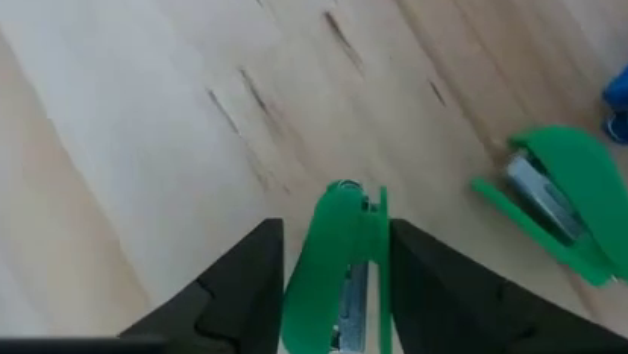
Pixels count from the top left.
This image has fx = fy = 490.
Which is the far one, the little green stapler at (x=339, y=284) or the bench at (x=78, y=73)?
The bench
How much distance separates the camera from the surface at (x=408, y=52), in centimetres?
12.4 cm
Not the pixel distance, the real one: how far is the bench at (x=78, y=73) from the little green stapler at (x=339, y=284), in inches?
3.6 in
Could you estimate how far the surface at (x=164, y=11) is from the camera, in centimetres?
13.0 cm
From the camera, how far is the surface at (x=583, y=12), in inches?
4.7 in
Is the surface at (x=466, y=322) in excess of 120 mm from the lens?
No
